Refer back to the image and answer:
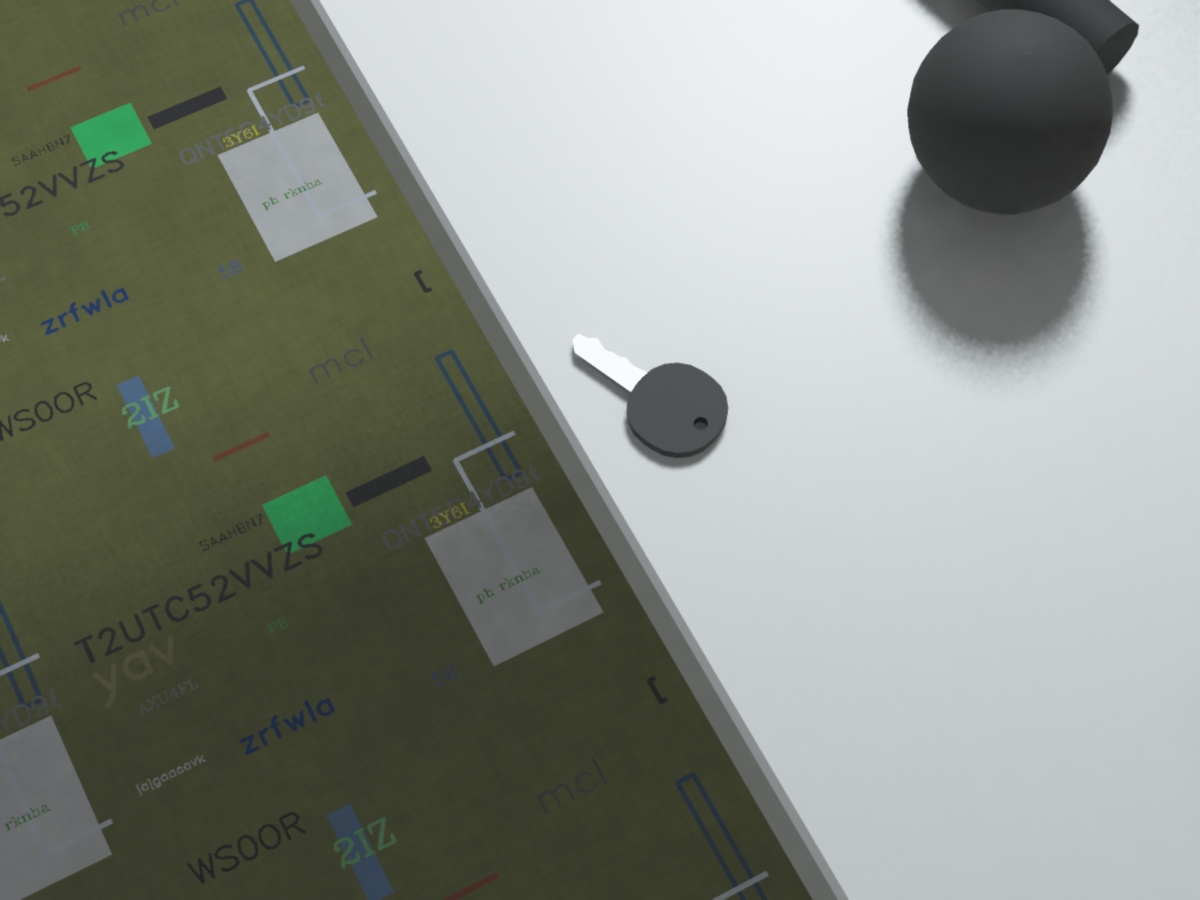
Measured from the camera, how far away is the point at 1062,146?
1.887 feet

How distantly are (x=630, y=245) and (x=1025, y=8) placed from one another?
0.137 meters

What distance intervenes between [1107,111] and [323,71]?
118.0 cm

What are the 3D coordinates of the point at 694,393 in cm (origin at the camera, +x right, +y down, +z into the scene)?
(2.6, -1.6, 58.7)

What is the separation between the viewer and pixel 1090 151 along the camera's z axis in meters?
0.582

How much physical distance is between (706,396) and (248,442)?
39.28 inches

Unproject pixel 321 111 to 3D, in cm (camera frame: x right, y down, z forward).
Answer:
(-21.8, -26.6, 167.2)

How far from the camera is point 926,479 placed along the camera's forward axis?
0.579m

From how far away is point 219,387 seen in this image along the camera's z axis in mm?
1563

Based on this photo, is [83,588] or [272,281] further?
[272,281]

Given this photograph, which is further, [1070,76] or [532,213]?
[532,213]

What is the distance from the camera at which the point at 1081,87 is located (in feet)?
1.885

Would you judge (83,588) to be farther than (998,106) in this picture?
Yes

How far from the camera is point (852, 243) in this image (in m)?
0.612

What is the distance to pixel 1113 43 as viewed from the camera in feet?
2.035

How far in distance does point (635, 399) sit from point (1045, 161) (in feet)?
0.421

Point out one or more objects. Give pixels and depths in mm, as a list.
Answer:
- ball (1010, 111): 571 mm

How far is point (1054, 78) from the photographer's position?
571 mm
